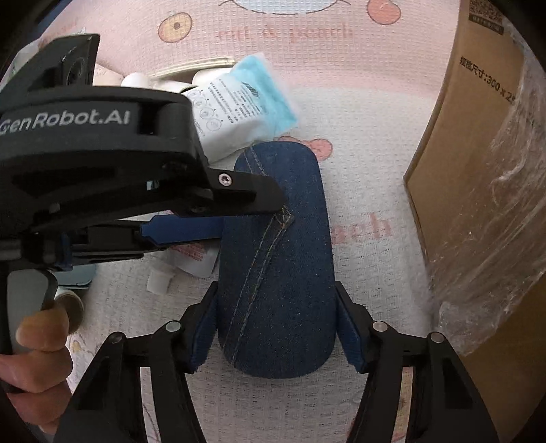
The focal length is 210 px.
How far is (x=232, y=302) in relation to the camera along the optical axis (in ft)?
0.318

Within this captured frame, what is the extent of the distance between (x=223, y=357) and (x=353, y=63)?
0.365m

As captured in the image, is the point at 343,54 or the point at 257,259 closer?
the point at 257,259

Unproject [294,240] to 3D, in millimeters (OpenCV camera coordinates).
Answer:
(10, 6, 102)

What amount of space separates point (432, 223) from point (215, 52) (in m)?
0.308

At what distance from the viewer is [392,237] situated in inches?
4.96

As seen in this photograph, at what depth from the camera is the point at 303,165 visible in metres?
0.121

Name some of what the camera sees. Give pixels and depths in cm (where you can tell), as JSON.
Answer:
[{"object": "cardboard box", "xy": [454, 191]}, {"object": "pink-and-white cloth", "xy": [369, 143], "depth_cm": 16.4}]

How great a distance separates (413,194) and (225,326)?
0.154m

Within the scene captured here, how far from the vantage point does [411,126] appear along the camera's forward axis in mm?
171

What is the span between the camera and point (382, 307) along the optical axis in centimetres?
10.8

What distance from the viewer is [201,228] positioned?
4.83 inches

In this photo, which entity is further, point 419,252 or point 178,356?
point 419,252

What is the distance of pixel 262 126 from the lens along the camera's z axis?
14.1 cm

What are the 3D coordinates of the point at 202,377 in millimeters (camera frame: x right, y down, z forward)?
(-43, 92, 99)

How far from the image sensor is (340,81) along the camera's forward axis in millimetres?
219

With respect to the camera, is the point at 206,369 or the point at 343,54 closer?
the point at 206,369

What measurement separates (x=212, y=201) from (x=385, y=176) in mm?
137
